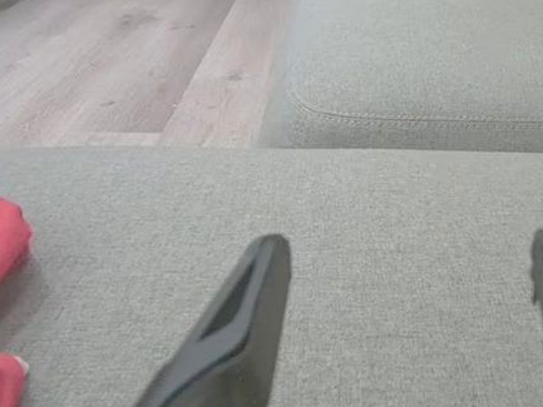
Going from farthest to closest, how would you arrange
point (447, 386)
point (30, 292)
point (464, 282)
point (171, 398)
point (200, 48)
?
point (200, 48) > point (30, 292) > point (464, 282) > point (447, 386) > point (171, 398)

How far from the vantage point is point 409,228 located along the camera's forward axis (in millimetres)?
332

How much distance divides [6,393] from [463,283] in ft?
0.63

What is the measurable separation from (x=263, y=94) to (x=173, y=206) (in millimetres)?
1156

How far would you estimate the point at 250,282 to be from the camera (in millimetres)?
94

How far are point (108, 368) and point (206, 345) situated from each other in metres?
0.20

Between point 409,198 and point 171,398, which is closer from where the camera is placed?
point 171,398

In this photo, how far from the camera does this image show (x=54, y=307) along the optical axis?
0.30m

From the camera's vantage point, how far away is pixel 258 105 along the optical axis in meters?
1.43

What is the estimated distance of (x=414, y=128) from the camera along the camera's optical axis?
57.4cm

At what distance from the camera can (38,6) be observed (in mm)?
2130

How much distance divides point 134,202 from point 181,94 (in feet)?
3.79

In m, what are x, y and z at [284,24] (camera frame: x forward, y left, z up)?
(2.007, -0.044, 0.578)

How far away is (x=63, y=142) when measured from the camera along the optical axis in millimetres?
1304

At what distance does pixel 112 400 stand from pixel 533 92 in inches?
19.67

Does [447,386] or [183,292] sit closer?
[447,386]

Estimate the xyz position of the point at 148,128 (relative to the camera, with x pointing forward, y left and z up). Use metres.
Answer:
(1.344, 0.245, 0.155)

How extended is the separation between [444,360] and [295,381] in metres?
0.06

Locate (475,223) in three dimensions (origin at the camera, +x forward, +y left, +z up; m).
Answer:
(0.332, -0.114, -0.012)

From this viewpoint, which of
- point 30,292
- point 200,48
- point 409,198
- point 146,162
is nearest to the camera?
point 30,292

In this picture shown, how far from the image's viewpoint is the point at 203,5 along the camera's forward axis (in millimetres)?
2167

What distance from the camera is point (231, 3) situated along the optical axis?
7.235 ft

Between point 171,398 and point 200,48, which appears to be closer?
point 171,398
